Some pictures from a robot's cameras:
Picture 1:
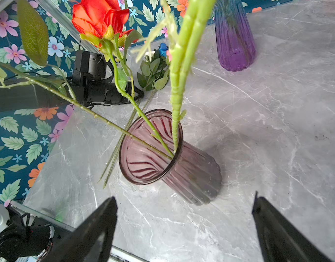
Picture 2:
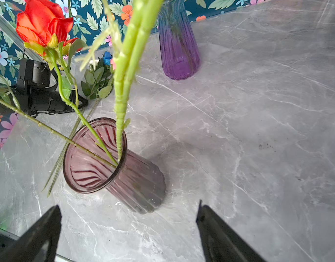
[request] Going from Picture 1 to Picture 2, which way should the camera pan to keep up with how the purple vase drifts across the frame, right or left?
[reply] left
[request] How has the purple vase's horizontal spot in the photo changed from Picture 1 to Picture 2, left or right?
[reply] left
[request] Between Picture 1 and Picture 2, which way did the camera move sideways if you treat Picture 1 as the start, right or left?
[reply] right
